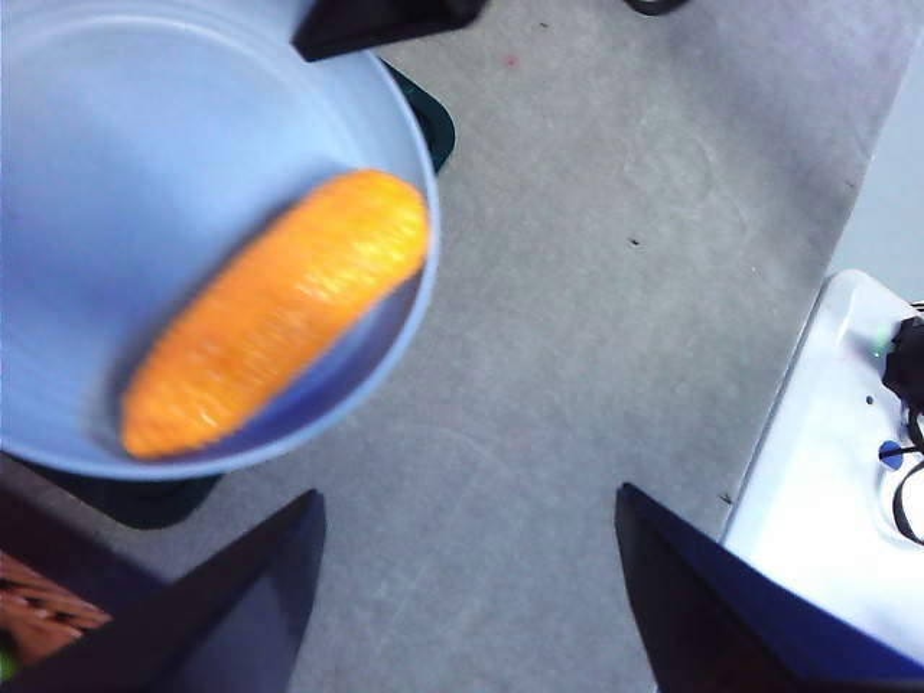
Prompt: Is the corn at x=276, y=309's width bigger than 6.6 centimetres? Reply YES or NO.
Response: NO.

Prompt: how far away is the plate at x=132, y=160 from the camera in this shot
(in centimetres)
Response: 23.7 centimetres.

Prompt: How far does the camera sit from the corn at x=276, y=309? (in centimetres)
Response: 23.7 centimetres.

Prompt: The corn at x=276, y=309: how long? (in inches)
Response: 5.6 inches.

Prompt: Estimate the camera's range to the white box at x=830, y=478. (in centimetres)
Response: 40.9 centimetres.

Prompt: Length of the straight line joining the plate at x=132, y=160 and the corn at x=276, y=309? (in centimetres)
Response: 7.4 centimetres.

